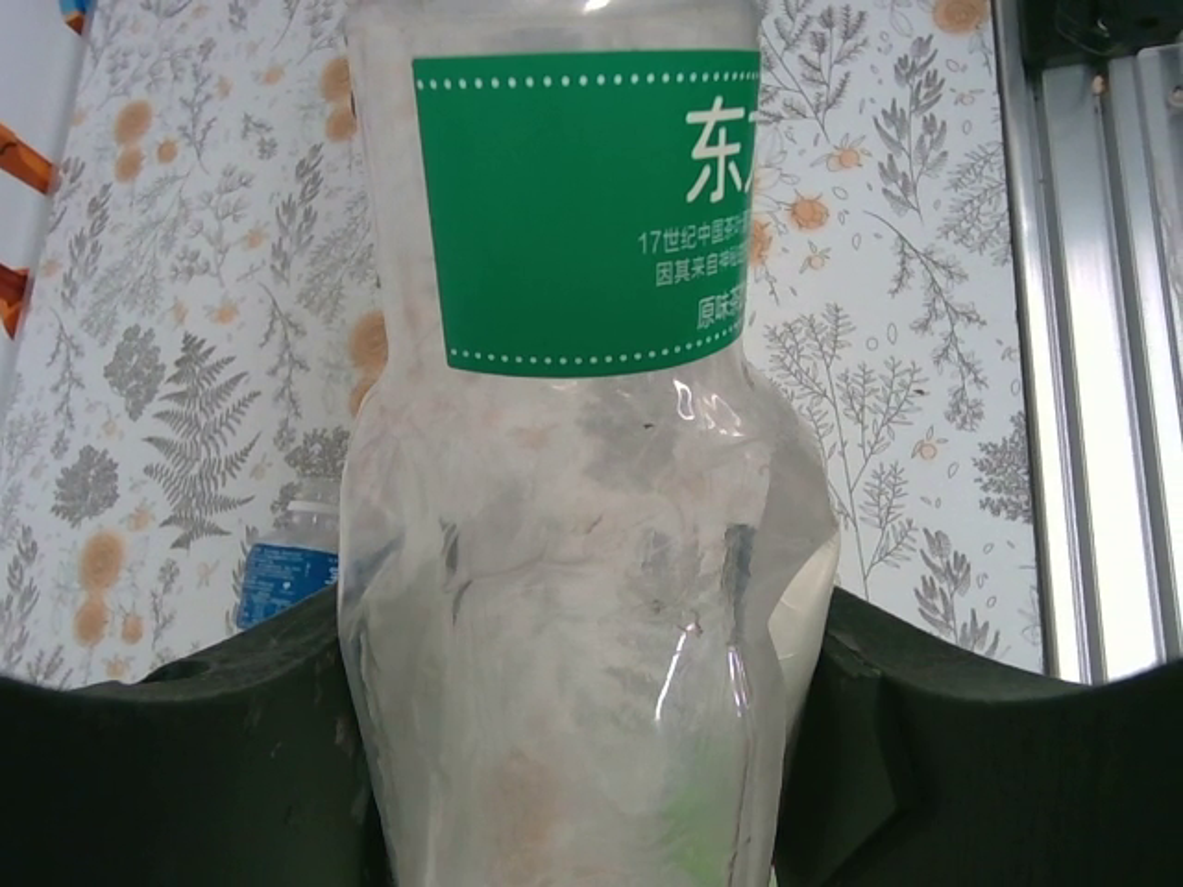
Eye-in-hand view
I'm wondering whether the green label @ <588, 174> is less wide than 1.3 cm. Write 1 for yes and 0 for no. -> 0
